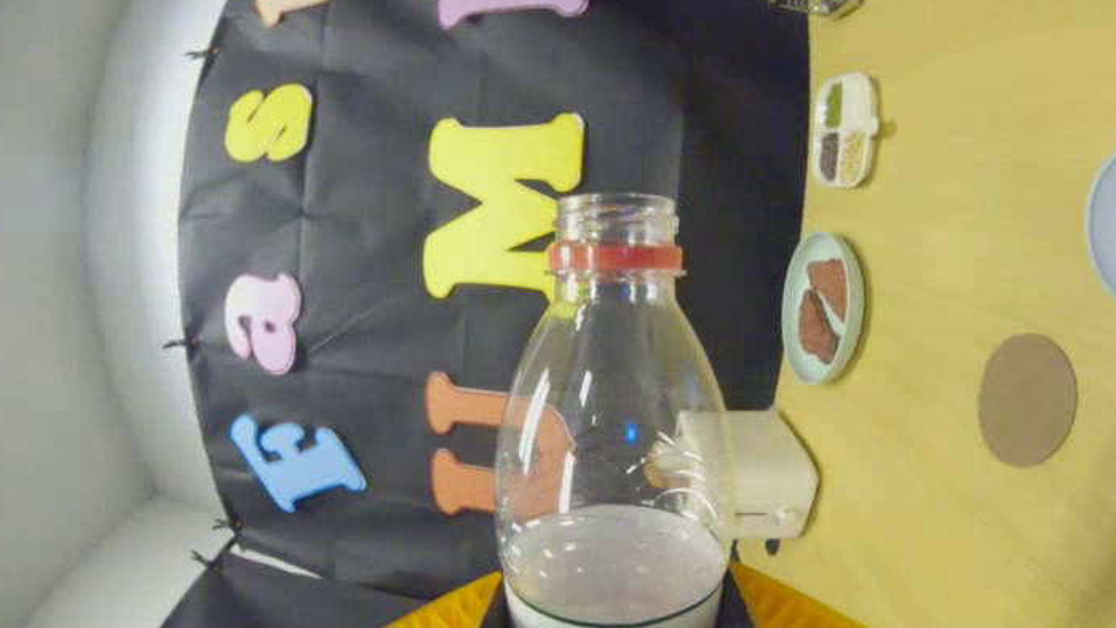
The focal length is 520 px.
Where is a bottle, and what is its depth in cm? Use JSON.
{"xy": [613, 491], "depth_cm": 10.5}
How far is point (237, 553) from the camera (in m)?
1.08
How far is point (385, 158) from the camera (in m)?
0.85
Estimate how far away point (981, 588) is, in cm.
27.9
